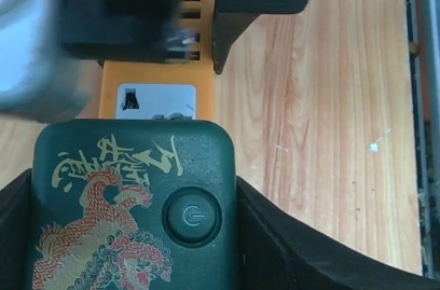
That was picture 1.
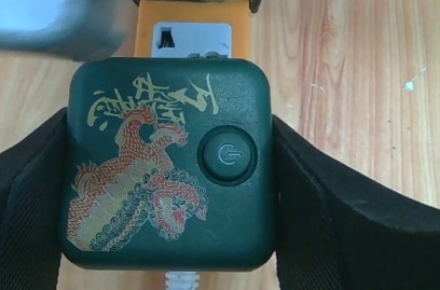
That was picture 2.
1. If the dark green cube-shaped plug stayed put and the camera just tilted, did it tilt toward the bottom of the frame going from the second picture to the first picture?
no
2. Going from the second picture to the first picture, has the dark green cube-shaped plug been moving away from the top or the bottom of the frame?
the top
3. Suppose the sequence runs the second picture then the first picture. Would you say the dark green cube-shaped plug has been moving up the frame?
no
